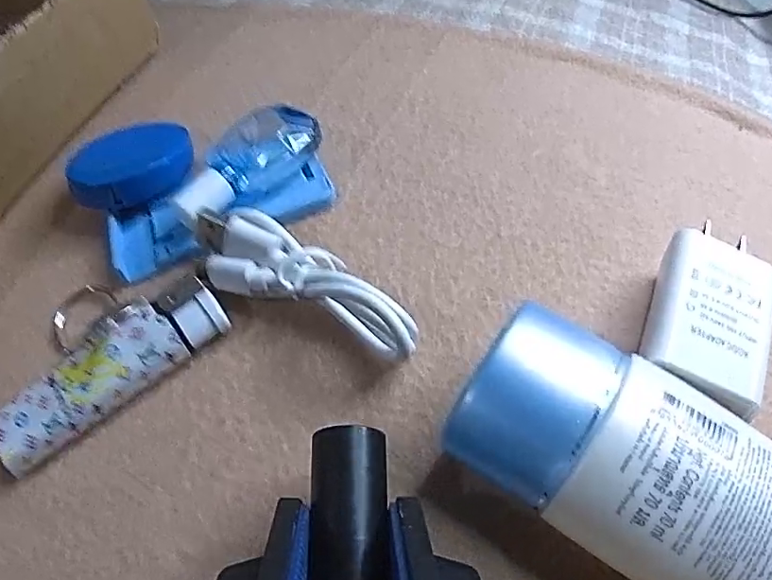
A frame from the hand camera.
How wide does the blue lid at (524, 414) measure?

My estimate is 2.8 centimetres.

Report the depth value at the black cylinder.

Its depth is about 11.2 centimetres.

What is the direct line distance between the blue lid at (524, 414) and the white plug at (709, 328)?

Around 5.9 centimetres, point to point.

